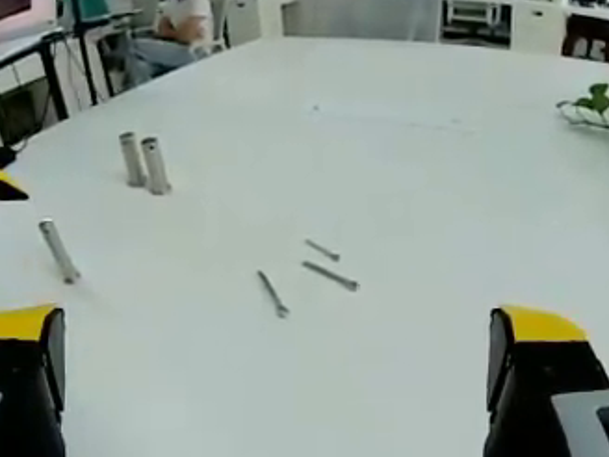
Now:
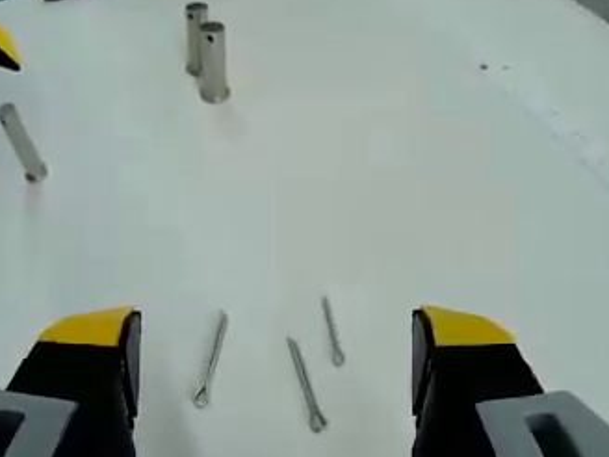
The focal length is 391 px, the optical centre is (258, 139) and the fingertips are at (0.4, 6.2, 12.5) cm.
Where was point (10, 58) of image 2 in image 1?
[19, 191]
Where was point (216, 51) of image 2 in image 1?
[156, 156]
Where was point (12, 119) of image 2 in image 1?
[52, 232]
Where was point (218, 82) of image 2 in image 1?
[161, 180]
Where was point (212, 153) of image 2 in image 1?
[188, 223]
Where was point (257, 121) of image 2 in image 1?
[206, 195]
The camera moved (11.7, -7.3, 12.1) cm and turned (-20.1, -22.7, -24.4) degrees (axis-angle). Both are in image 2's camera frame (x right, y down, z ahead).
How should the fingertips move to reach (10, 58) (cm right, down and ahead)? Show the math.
In image 1: (19, 191)
Lens distortion: noticeable, but triangulation still works here
Without the rotation = (19, 191) rotated by (20.1, 22.7, 24.4) degrees = (216, -7)
Shift in x = 216 − 10 = 206 px
Pixels from centre = 216 − 258 = -42 px
Depth = (focal length × move right − pixels from centre × move ahead) ÷ shift = (391 × 11.7 − (-42) × 12.1) ÷ 206 = (4574.7 − (-508.2)) ÷ 206 = 5082.9 ÷ 206 = 24.7 cm
Right of the camera ≈ -18.8 cm
Down from the camera ≈ -6.1 cm
Offset = (right, down, depth) − fingertips = (-18.8, -6.1, 24.7) − (0.4, 6.2, 12.5) = (-19.2, -12.3, 12.2) cm
If I closed now, would that point be between the fingertips? no
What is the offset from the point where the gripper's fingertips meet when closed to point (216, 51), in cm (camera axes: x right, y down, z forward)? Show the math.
In image 1: (156, 156)
Lens distortion: small
Without the rotation = (156, 156) rotated by (20.1, 22.7, 24.4) degrees = (342, 6)
Shift in x = 342 − 216 = 126 px
Pixels from centre = 342 − 258 = 84 px
Depth = (focal length × move right − pixels from centre × move ahead) ÷ shift = (391 × 11.7 − 84 × 12.1) ÷ 126 = (4574.7 − 1016.4) ÷ 126 = 3558.3 ÷ 126 = 28.2 cm
Right of the camera ≈ -3.1 cm
Down from the camera ≈ -6.5 cm
Offset = (right, down, depth) − fingertips = (-3.1, -6.5, 28.2) − (0.4, 6.2, 12.5) = (-3.5, -12.7, 15.7) cm
If I closed now, would that point be between the fingertips? no
